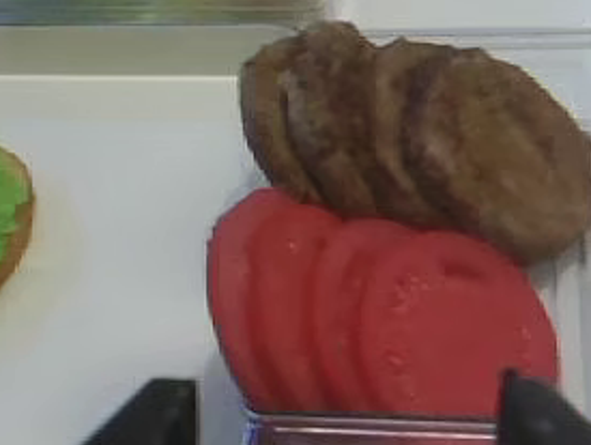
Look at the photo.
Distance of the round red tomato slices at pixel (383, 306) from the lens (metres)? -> About 0.357 metres from the camera.
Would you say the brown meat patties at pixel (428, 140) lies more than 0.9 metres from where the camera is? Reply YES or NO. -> NO.
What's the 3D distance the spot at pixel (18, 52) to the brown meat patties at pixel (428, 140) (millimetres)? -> Close to 245 millimetres.
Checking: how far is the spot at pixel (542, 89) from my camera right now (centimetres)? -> Approximately 43.4 centimetres.
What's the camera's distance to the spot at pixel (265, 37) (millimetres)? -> The camera is 504 millimetres from the spot at pixel (265, 37).
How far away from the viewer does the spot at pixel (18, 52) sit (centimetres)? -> Depth: 53.3 centimetres.
